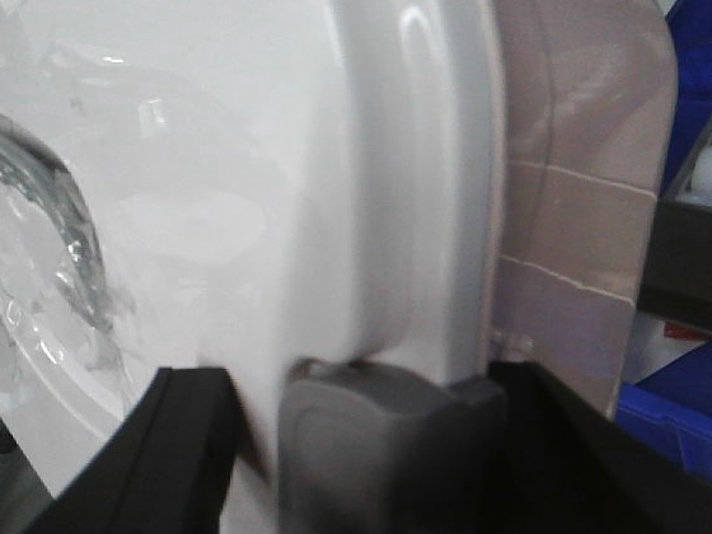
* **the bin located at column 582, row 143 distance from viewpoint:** 4.1 inches.
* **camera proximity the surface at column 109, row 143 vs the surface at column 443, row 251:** The surface at column 443, row 251.
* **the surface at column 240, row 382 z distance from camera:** 4.3 inches.
